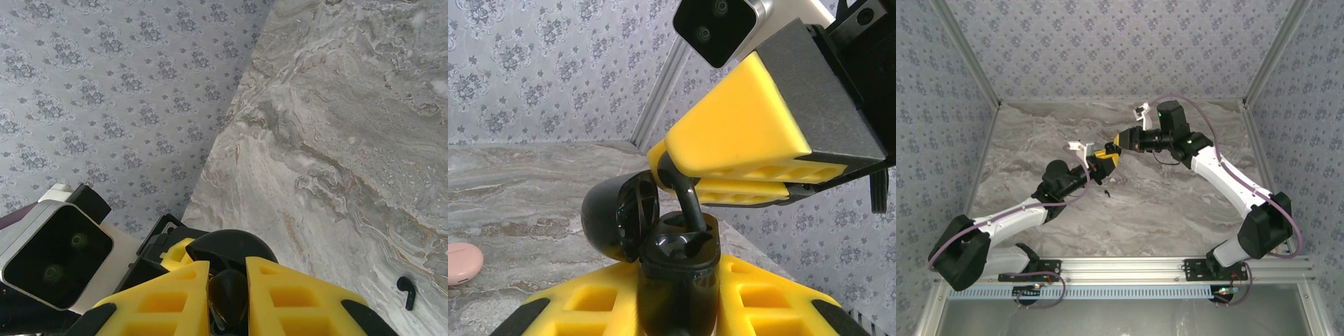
In the depth comparison of the black earbud located at (405, 285) and the spot at (400, 66), the closer one is the black earbud located at (405, 285).
In the depth comparison of the spot at (410, 291) and the spot at (203, 37), the closer one is the spot at (410, 291).
In the depth comparison of the spot at (301, 32) and the spot at (35, 280), the closer one is the spot at (35, 280).
In the depth comparison of the spot at (270, 254) and the spot at (146, 291), the closer one is the spot at (146, 291).
The 3D distance between the black earbud located at (405, 285) and the spot at (270, 254) comes to 26.5 centimetres.
Going straight from the spot at (203, 37) to the spot at (146, 291) covers 67.6 centimetres.
